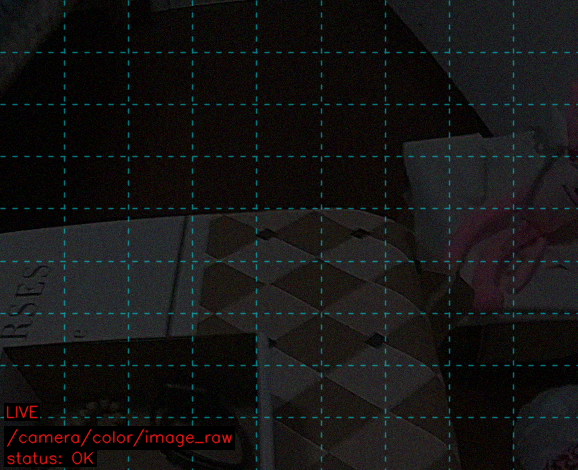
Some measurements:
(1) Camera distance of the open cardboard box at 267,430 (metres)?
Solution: 0.270 m
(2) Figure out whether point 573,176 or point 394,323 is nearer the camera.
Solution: point 394,323
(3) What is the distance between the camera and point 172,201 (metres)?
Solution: 1.256 m
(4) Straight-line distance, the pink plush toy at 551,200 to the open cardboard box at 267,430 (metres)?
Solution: 0.706 m
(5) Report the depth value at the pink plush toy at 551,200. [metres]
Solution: 0.805 m
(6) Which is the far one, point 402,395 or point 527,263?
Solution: point 527,263
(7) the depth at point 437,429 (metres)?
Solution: 0.341 m
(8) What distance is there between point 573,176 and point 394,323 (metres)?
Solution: 0.548 m
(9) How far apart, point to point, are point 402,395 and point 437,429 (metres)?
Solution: 0.036 m
